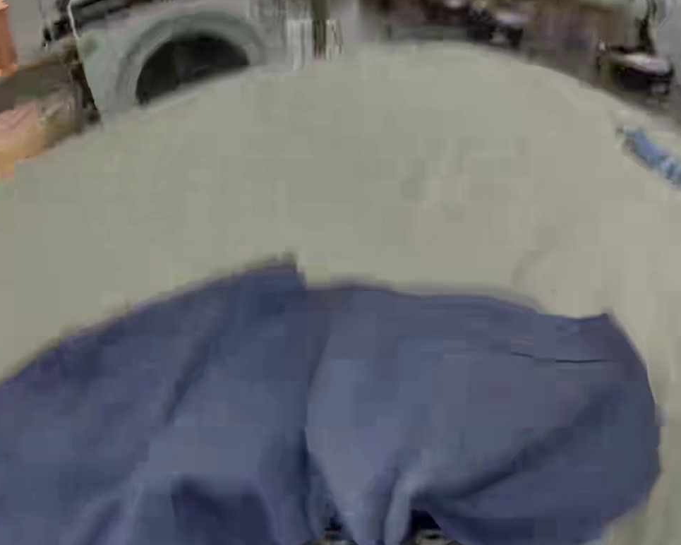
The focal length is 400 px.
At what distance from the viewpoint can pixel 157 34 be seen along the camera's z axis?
926 mm

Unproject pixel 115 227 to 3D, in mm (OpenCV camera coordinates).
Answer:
(-186, -42, 303)

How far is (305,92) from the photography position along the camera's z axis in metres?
0.477

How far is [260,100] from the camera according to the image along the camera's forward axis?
1.557 ft

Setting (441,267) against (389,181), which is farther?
(389,181)

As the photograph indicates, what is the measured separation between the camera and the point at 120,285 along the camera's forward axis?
0.247 meters

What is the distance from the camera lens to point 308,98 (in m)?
0.455

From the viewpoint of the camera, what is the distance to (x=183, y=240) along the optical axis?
0.273 m

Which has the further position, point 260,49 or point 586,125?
point 260,49

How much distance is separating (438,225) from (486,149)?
0.127 m

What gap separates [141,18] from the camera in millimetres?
869

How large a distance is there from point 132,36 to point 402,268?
110.6cm

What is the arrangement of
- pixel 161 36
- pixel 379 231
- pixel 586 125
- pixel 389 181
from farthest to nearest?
pixel 161 36, pixel 586 125, pixel 389 181, pixel 379 231

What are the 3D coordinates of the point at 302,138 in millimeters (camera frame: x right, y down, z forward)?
(-37, -128, 371)

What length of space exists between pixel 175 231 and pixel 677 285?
1.149ft

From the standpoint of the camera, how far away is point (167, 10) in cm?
88.8

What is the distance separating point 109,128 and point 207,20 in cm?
65.9

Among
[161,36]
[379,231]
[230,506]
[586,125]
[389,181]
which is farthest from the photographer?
[161,36]

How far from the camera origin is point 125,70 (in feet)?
3.111

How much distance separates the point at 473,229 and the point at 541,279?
57 mm

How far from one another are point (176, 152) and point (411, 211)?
26.6cm

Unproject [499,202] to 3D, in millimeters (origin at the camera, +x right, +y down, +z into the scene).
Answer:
(112, -53, 270)

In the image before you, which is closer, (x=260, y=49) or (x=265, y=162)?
(x=265, y=162)
